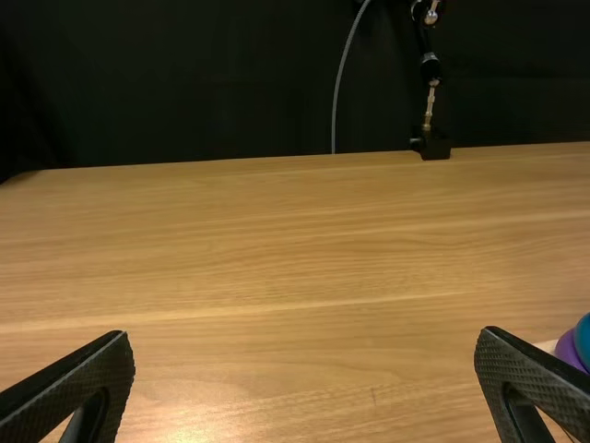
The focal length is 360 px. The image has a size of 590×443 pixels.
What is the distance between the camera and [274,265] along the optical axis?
0.360 meters

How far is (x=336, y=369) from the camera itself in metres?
0.257

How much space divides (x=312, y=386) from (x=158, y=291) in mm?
171

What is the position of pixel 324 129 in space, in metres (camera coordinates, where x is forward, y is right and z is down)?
(0.685, 0.049, -0.171)

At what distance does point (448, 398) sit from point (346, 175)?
0.354m

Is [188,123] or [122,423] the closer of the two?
[122,423]

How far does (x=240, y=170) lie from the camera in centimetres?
56.3

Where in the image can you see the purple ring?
[568, 350]

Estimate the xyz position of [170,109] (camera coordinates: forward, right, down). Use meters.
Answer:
(0.645, -0.230, -0.198)

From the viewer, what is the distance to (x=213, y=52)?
603 mm

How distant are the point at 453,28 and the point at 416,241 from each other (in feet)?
1.499

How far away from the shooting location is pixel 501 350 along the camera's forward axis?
0.237ft

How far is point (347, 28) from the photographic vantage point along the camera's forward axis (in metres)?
0.598

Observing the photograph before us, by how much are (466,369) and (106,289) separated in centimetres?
31.1

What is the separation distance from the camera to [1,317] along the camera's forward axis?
307 mm

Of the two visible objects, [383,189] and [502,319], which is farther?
[383,189]

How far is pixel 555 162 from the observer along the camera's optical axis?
1.851 ft

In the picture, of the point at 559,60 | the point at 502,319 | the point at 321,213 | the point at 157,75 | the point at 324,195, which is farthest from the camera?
the point at 559,60
